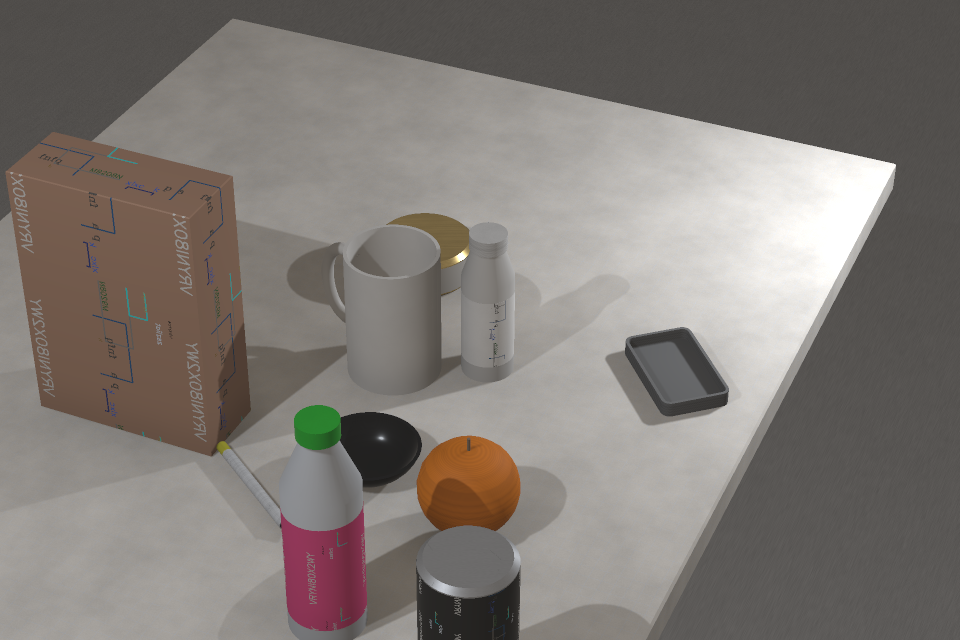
Estimate depth: the bottle at pixel [323, 532].
(A) 73 cm (B) 39 cm (C) 135 cm (D) 21 cm
C
In terms of distance to the camera, which is greater: the mug at pixel [389, 307] or the spot at [720, 49]?
(A) the spot at [720, 49] (B) the mug at pixel [389, 307]
A
depth check: the spot at [188, 225] beyond the spot at [769, 243]?
(A) Yes (B) No
B
Is the pen at pixel [250, 482] nearer than 60 cm to the camera or not?
(A) No (B) Yes
A
Which has more distance from the camera: the spot at [818, 116] or the spot at [468, 637]?
(A) the spot at [468, 637] (B) the spot at [818, 116]
B
Is it more than 100 cm from the camera to the spot at [228, 459]?
(A) No (B) Yes
B
From this vantage point, how far off is the spot at [225, 198]?
(A) 78 cm (B) 149 cm (C) 41 cm
B
